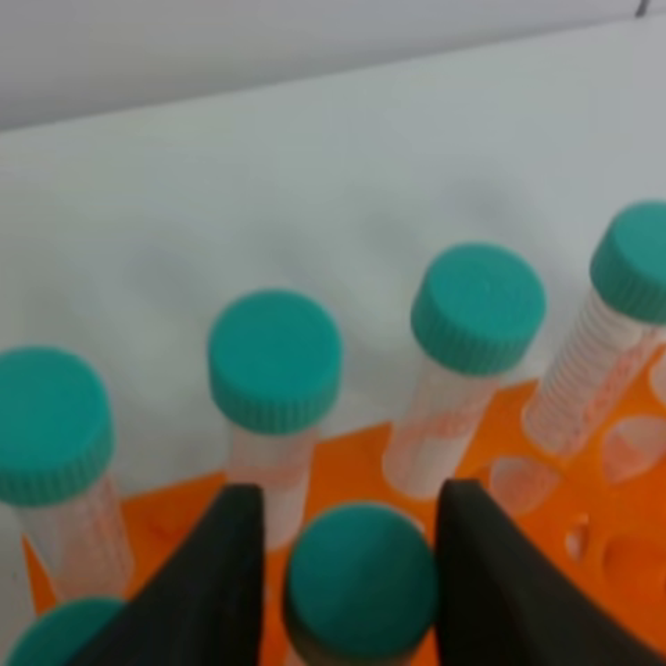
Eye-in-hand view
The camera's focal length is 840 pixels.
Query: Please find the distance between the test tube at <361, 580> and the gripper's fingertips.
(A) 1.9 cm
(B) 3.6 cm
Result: A
